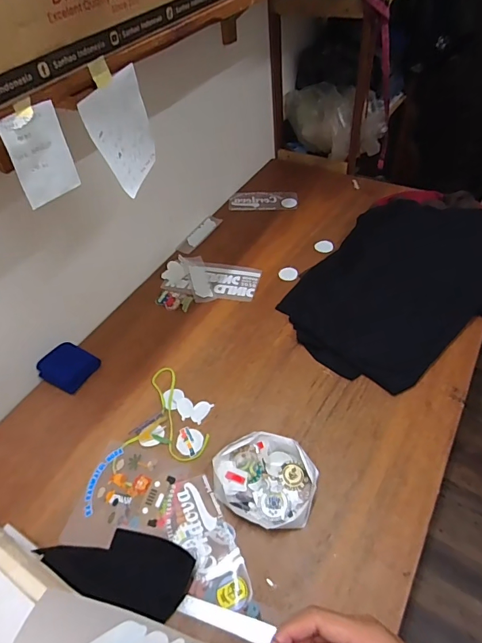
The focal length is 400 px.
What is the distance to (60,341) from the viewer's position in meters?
1.036

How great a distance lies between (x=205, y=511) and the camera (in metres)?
0.775

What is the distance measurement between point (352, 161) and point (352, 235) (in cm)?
48.3

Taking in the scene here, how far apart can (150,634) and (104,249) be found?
95.0 centimetres

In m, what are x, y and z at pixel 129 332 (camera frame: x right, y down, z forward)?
(-0.302, 0.029, 1.091)

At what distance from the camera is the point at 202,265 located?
124.9 centimetres

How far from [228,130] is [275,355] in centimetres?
83.7

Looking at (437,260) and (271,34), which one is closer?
(437,260)

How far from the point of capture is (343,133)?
1425mm

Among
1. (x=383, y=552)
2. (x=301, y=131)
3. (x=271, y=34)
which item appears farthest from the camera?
(x=301, y=131)

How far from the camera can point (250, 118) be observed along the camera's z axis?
1.449 m

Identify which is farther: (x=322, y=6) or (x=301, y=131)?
(x=301, y=131)

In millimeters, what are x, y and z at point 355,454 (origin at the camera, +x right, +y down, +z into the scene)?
(236, 274, 829)

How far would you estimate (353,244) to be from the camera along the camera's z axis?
3.685 feet

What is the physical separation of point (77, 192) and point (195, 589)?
0.867 metres

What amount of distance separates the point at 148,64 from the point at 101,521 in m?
1.060

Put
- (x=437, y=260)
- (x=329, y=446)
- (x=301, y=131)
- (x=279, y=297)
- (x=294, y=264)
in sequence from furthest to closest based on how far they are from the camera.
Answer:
(x=301, y=131) > (x=294, y=264) > (x=279, y=297) > (x=437, y=260) > (x=329, y=446)

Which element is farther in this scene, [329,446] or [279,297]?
[279,297]

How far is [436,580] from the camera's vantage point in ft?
4.326

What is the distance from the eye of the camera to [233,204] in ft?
4.765

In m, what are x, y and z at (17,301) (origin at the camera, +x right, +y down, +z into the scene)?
(-0.516, -0.047, 0.928)

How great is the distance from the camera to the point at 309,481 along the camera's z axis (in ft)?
2.550

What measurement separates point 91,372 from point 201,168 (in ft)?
2.459
